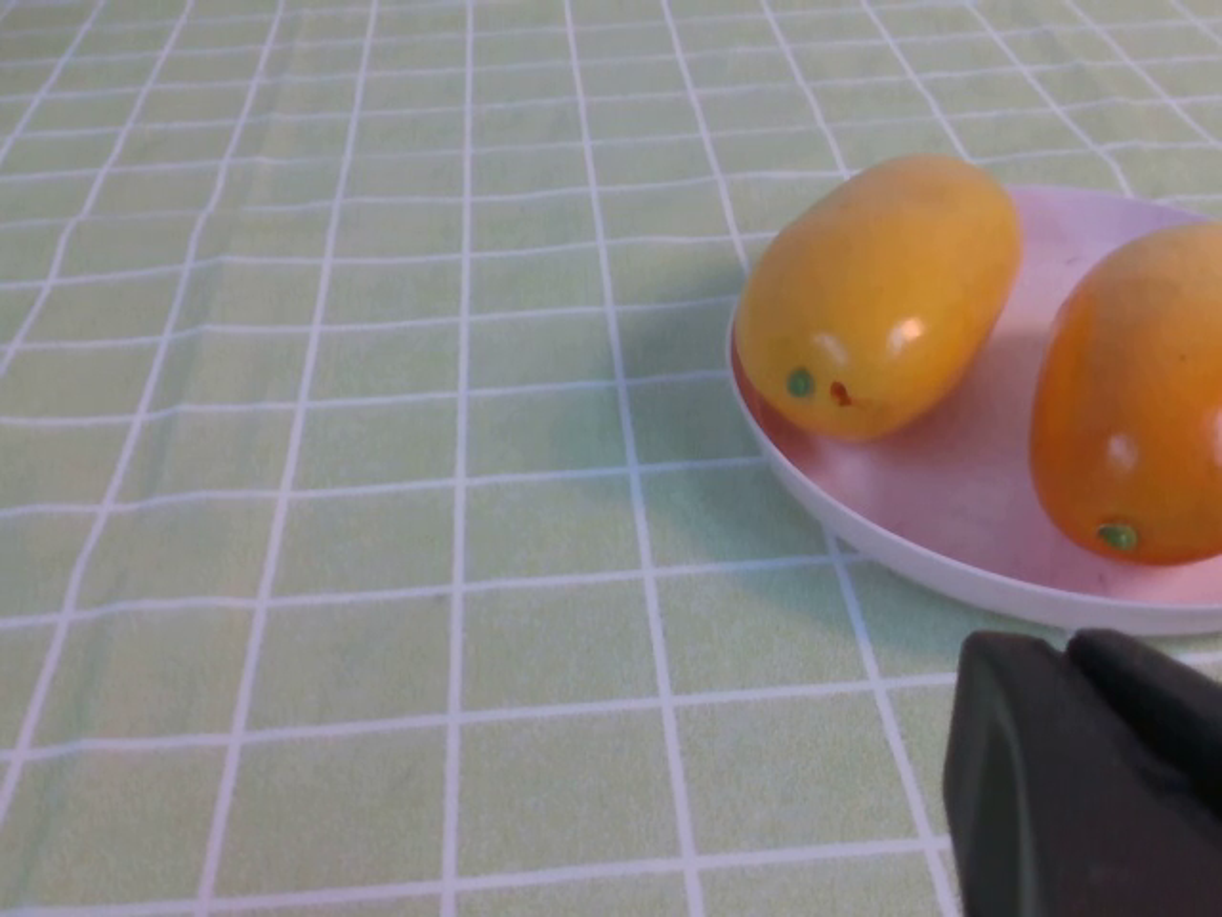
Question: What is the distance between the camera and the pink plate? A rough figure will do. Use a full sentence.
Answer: From the viewpoint of this photo, the pink plate is 0.30 m away.

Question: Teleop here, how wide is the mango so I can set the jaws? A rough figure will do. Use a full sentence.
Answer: The mango is roughly 0.06 m across.

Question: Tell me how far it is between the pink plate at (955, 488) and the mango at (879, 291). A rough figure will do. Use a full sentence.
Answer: The Euclidean distance from the pink plate to the mango measures 0.06 m.

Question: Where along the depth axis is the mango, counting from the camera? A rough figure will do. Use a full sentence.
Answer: In this image, the depth of the mango is roughly 0.27 m.

